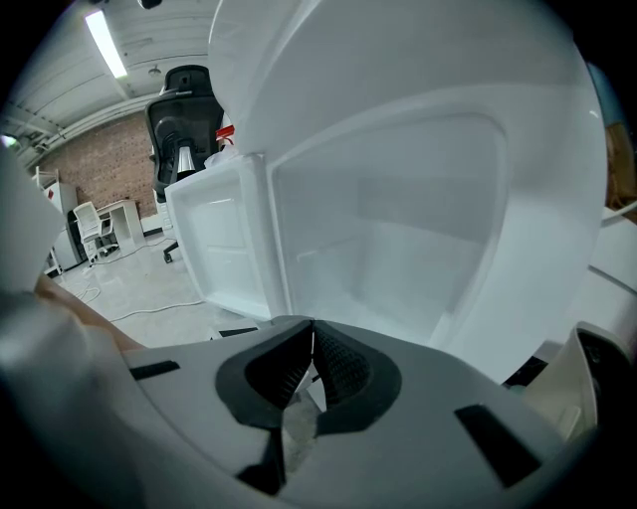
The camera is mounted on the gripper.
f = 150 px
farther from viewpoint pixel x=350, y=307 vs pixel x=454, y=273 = Pixel x=350, y=307.
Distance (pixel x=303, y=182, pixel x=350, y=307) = 0.286 m.
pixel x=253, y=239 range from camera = 0.242 m.
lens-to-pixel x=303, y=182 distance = 0.222 m.
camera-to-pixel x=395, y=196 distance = 0.223 m.
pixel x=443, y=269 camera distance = 0.190 m.
